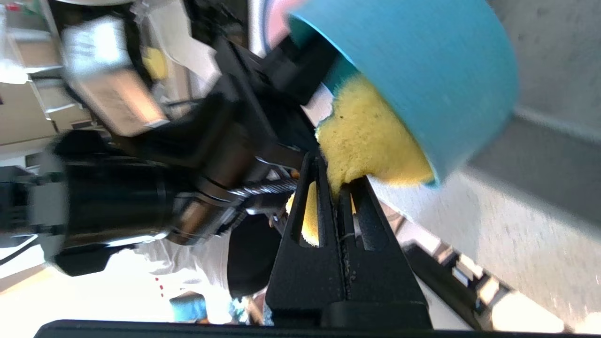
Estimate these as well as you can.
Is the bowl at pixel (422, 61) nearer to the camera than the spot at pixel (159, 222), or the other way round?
The bowl at pixel (422, 61)
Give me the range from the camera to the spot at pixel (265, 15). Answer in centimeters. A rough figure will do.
Approximately 50 cm
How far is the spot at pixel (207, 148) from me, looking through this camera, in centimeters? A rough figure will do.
Approximately 19 cm
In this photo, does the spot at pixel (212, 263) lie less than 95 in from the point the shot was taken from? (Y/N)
Y
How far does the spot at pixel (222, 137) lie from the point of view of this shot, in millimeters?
Approximately 191 mm
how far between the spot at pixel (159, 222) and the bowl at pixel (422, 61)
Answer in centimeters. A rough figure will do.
Approximately 18 cm
